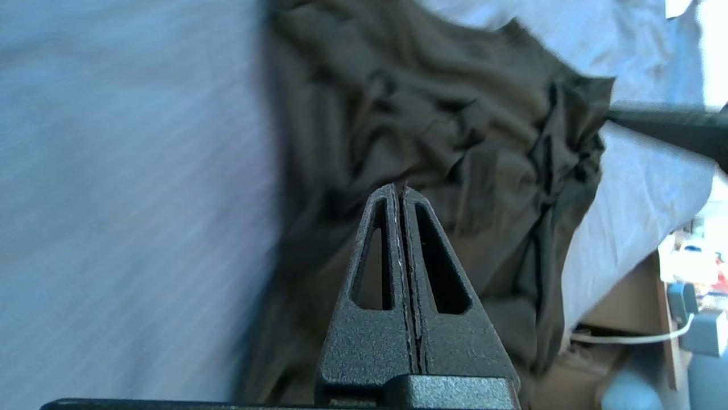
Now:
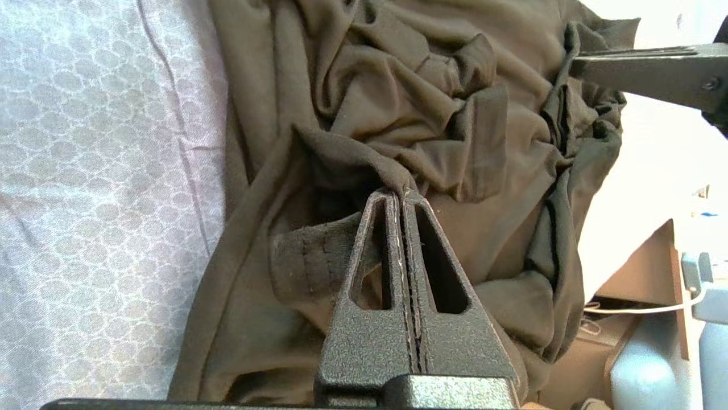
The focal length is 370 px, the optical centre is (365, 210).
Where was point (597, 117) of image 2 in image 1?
[578, 162]
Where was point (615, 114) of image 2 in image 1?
[594, 159]
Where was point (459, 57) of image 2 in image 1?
[460, 117]
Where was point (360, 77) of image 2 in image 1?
[380, 137]
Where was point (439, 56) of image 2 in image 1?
[443, 118]
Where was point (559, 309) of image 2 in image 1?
[542, 329]
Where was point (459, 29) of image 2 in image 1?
[460, 93]
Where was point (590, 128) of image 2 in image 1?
[571, 172]
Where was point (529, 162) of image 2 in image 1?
[517, 201]
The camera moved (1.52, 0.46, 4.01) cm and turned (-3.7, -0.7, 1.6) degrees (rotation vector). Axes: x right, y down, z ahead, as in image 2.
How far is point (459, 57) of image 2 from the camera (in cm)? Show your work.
Match in image 1: (460, 117)
Lens distortion: small
Without the rotation = (460, 117) rotated by (3.7, 0.7, -1.6) degrees = (464, 88)
Parallax in y = 88 - 57 = 31 px
Pixels from centre = 88 - 210 = -122 px
Depth = (focal length * move down - pixels from centre * move ahead) / parallax = (370 * 0.46 - (-122) * 4.01) / 31 = (170.2 - (-489.22)) / 31 = 659.42 / 31 = 21.3 cm
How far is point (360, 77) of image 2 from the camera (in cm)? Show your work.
Match in image 1: (380, 137)
Lens distortion: small
Without the rotation = (380, 137) rotated by (3.7, 0.7, -1.6) degrees = (382, 111)
Parallax in y = 111 - 77 = 34 px
Pixels from centre = 111 - 210 = -99 px
Depth = (focal length * move down - pixels from centre * move ahead) / parallax = (370 * 0.46 - (-99) * 4.01) / 34 = (170.2 - (-396.99)) / 34 = 567.19 / 34 = 16.7 cm
